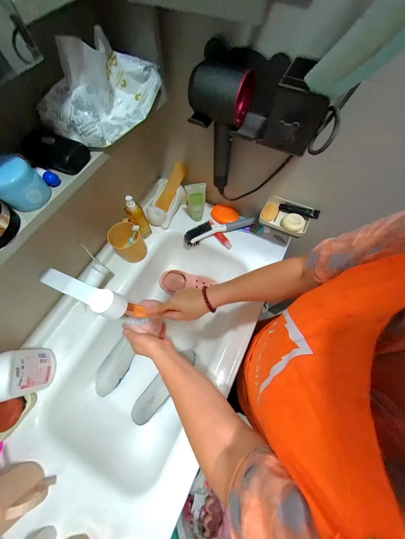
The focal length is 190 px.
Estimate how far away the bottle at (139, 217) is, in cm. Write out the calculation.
Opposite edges: (125, 196), (149, 236)
True size across the line of sight ≈ 13.5 cm
Size in pixels = √((149 − 125)² + (236 − 196)²) = 47 px
Depth = focal length × true size / size in pixels = 190 × 13.5 / 47 = 54.6 cm
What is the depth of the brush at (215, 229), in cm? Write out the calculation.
Opposite edges: (184, 242), (255, 217)
True size across the line of sight ≈ 24.6 cm
Size in pixels = √((255 − 184)² + (242 − 217)²) = 75 px
Depth = focal length × true size / size in pixels = 190 × 24.6 / 75 = 62.3 cm
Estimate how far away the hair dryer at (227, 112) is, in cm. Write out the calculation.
Opposite edges: (242, 68), (215, 186)
True size across the line of sight ≈ 26.8 cm
Size in pixels = √((242 − 215)² + (186 − 68)²) = 121 px
Depth = focal length × true size / size in pixels = 190 × 26.8 / 121 = 42.1 cm
